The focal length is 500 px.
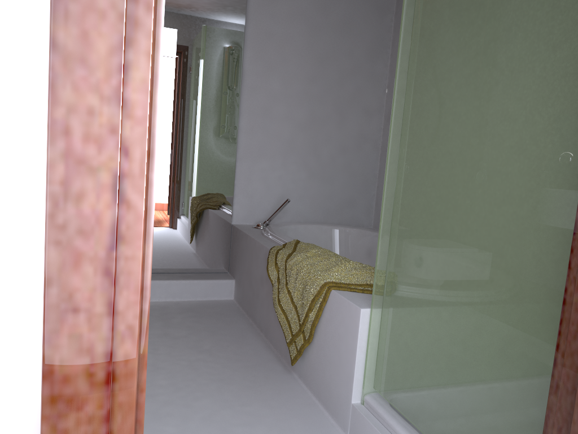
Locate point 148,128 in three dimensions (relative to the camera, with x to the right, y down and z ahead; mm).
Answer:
(-123, -78, 440)

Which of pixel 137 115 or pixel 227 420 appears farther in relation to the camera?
pixel 227 420

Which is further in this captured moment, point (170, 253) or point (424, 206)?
point (170, 253)

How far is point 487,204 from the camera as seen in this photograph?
1194mm

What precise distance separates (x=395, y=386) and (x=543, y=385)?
0.57 metres

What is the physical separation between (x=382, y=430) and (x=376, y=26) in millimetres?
2748

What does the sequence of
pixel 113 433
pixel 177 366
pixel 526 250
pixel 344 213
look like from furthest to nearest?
pixel 344 213 → pixel 177 366 → pixel 526 250 → pixel 113 433

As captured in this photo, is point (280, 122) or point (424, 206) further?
point (280, 122)

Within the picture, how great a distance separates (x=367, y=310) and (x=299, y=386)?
1.93 feet

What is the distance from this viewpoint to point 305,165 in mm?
3388

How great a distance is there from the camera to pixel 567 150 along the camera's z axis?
99 centimetres

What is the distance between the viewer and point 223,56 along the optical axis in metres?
3.08

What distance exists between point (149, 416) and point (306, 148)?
82.8 inches

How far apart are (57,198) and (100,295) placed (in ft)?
0.30

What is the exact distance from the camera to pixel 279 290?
2.21 m

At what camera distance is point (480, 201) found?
122 cm

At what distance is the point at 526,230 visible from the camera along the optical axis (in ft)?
3.55

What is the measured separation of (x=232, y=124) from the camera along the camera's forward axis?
3157 mm

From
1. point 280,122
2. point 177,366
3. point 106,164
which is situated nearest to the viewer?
point 106,164

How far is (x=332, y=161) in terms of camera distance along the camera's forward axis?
3454 mm

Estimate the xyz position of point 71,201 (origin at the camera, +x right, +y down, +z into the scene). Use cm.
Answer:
(-18, -1, 42)

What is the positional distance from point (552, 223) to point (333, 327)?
96 centimetres

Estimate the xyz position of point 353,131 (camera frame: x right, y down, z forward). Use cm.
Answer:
(44, -59, 348)
